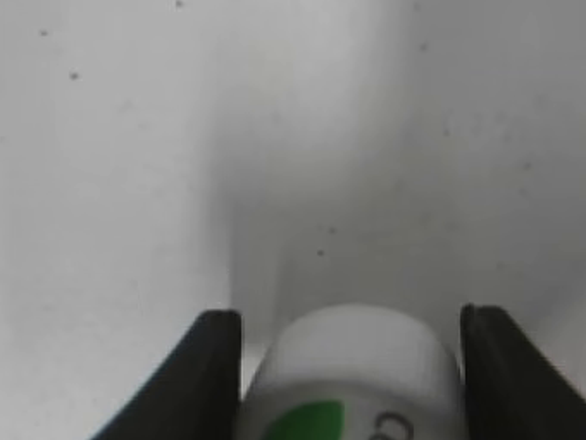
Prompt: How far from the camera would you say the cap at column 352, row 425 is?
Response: It's 4.1in away.

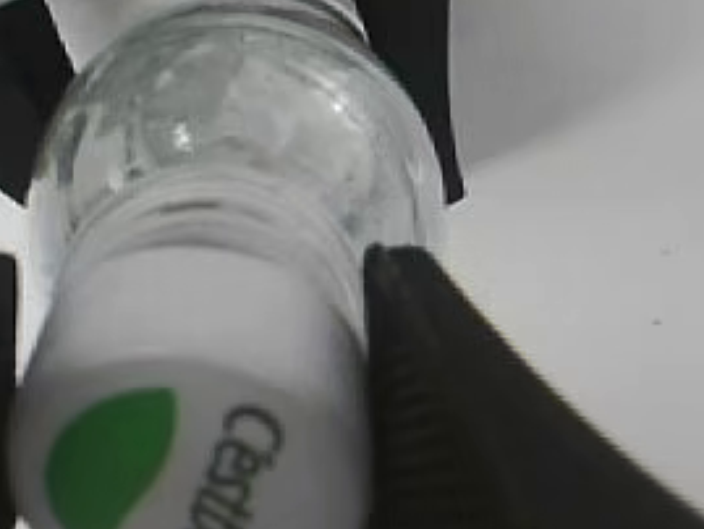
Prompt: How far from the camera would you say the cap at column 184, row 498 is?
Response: It's 4.2in away.

